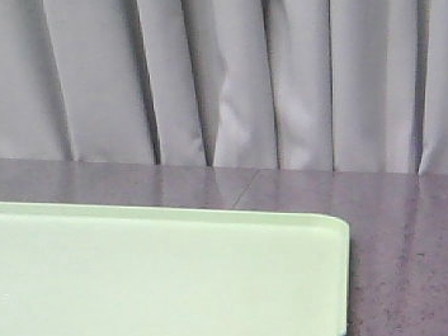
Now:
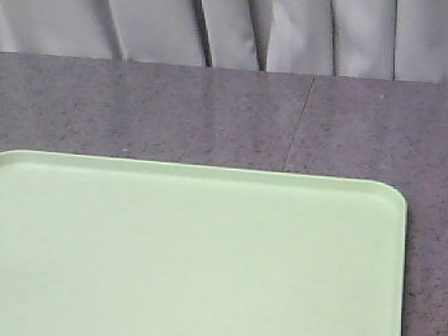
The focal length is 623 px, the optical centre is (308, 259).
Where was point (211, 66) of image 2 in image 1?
[160, 164]
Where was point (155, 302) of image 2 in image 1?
[82, 292]
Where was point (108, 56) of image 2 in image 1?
[59, 157]
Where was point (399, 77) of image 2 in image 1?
[338, 169]
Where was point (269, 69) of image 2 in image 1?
[216, 164]
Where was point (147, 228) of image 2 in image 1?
[81, 245]
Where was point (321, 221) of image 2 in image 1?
[264, 241]
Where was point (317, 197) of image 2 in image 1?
[260, 227]
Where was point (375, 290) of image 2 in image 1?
[319, 283]
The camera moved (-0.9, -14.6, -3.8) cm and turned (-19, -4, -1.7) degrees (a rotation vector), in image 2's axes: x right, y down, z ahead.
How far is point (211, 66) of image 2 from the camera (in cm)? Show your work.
Same point in image 1: (160, 164)
Lens distortion: small
Without the rotation = (160, 164) rotated by (19, 4, 1.7) degrees = (198, -69)
Parallax in y = -69 − 66 = -135 px
Pixels from centre = -69 − 259 = -328 px
Depth = (focal length × move down − pixels from centre × move ahead) / parallax = (623 × (-14.6) − (-328) × (-3.8)) / (-135) = (-9095.8 − 1246.4) / (-135) = -10342.2 / (-135) = 76.6 cm
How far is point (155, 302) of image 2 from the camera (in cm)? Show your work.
Same point in image 1: (82, 292)
Lens distortion: small
Without the rotation = (82, 292) rotated by (19, 4, 1.7) degrees = (125, 76)
Parallax in y = 76 − 302 = -226 px
Pixels from centre = 76 − 259 = -183 px
Depth = (focal length × move down − pixels from centre × move ahead) / parallax = (623 × (-14.6) − (-183) × (-3.8)) / (-226) = (-9095.8 − 695.4) / (-226) = -9791.2 / (-226) = 43.3 cm
